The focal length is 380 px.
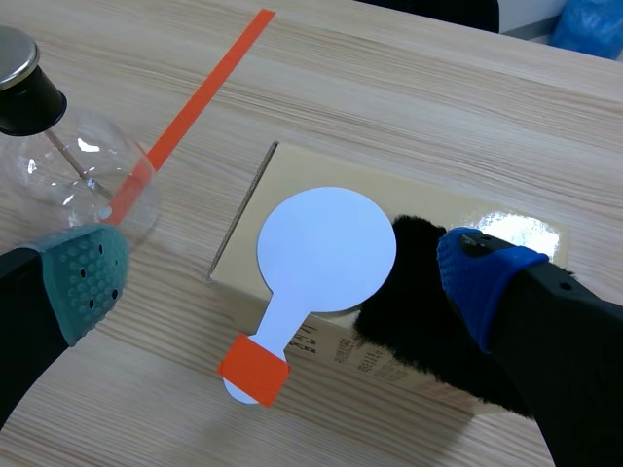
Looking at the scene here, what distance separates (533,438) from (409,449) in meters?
0.084

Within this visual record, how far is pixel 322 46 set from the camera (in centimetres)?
45.6

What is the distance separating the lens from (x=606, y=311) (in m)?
0.061

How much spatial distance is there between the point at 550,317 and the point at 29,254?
106 millimetres

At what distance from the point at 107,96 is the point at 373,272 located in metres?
0.389

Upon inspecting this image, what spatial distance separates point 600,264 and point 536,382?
303mm

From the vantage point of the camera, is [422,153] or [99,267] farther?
[422,153]

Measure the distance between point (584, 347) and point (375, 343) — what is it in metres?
0.121

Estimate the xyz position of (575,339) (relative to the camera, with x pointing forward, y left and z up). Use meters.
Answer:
(0.066, -0.045, -0.019)

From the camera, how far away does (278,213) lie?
0.701 feet

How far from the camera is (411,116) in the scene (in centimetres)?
39.6

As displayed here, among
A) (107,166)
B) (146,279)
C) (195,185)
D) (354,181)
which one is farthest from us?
(195,185)

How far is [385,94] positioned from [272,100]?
0.405 ft

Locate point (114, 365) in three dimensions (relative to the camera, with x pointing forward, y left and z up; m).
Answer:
(0.280, 0.151, -0.100)

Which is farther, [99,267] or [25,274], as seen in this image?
[99,267]

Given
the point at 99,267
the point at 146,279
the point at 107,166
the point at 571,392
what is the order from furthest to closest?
the point at 146,279, the point at 107,166, the point at 99,267, the point at 571,392

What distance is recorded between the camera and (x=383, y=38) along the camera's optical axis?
462 mm

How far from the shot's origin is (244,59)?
0.446 m

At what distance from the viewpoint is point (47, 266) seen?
8.1cm

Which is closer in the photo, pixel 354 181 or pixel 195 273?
pixel 354 181

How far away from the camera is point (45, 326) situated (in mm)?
81

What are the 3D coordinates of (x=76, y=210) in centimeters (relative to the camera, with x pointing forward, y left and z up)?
(25.3, 16.2, 1.4)

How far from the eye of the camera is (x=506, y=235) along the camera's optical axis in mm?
206
